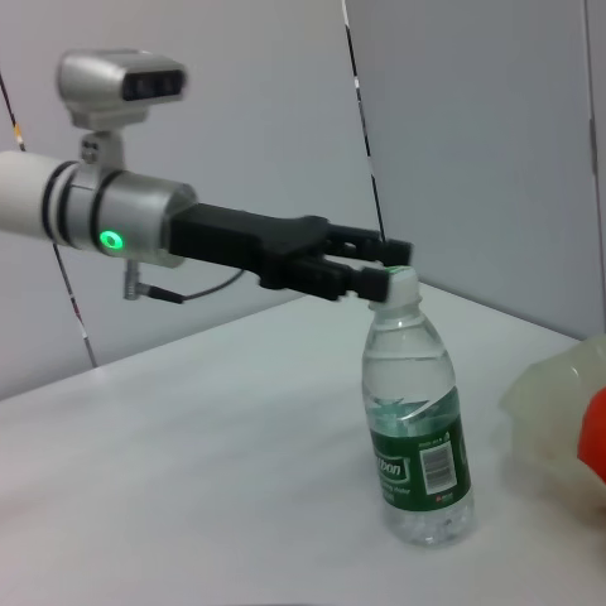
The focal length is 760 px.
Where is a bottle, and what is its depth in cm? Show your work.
Position in the image: (408, 371)
Endpoints: (390, 269), (434, 545)
Size in pixels = √((434 − 390)² + (545 − 269)²) = 279 px
True size ≈ 18.2 cm
Distance from the camera = focal length × true size ÷ size in pixels = 760 × 18.2 ÷ 279 = 49.6 cm
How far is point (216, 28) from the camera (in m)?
0.88
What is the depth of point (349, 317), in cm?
91.6
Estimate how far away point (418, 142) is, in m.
0.90
